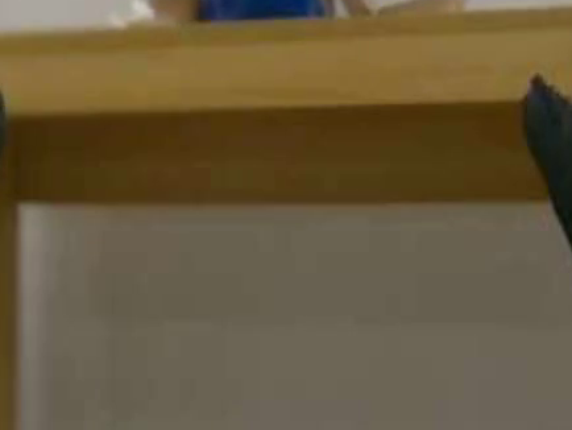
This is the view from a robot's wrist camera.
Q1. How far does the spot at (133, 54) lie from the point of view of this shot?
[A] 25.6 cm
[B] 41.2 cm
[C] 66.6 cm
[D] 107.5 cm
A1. [D] 107.5 cm

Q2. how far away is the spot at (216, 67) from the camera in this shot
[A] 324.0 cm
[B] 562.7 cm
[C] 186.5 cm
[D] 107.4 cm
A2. [D] 107.4 cm

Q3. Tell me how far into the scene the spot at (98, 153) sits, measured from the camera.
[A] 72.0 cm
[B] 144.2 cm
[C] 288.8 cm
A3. [B] 144.2 cm

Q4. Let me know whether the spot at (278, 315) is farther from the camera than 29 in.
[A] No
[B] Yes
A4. [B] Yes

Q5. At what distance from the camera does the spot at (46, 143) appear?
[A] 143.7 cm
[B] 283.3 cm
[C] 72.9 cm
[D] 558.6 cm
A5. [A] 143.7 cm

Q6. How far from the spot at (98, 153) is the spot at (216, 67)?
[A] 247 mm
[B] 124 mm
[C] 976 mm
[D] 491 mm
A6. [D] 491 mm

